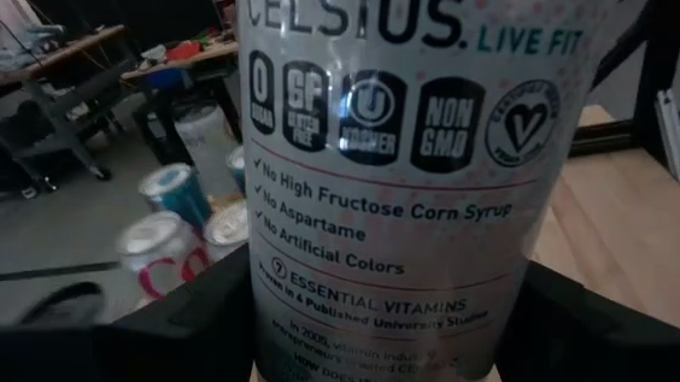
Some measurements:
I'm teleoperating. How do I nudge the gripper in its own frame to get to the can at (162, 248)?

Left 6.1 in / down 3.6 in / forward 7.1 in.

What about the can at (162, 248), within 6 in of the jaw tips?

No.

